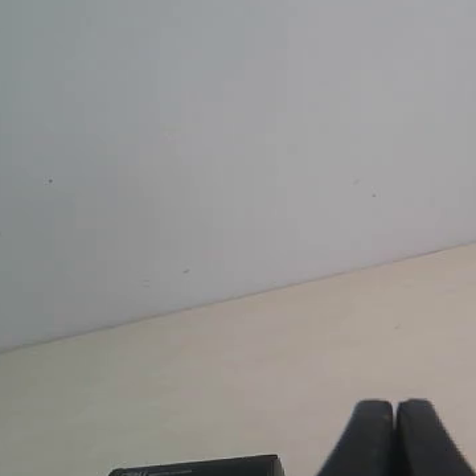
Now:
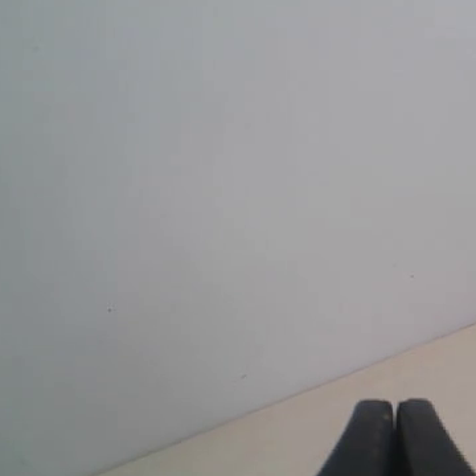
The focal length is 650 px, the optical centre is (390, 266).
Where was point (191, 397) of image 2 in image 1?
[133, 283]
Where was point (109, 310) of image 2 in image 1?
[55, 179]
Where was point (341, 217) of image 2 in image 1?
[315, 121]
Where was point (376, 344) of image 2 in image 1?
[330, 258]
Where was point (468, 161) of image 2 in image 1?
[453, 85]
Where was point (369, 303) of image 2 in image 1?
[330, 215]
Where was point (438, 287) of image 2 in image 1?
[401, 210]
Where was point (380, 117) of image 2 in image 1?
[370, 20]
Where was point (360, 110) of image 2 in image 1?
[351, 9]
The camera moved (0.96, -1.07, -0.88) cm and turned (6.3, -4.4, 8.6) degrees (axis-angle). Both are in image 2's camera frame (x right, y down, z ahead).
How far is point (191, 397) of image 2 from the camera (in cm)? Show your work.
In image 1: (133, 283)
Lens distortion: small
Corrected for the turn = (133, 283) rotated by (-6.3, 4.4, -8.6) degrees = (197, 388)
Disparity in y = 388 − 397 = -9 px, too small to triangulate
Estimated depth ≈ 64.9 cm
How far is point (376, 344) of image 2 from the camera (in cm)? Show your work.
In image 1: (330, 258)
Lens distortion: small
Corrected for the turn = (330, 258) rotated by (-6.3, 4.4, -8.6) degrees = (385, 335)
Disparity in x = 385 − 376 = 9 px, too small to triangulate
Estimated depth ≈ 66.9 cm
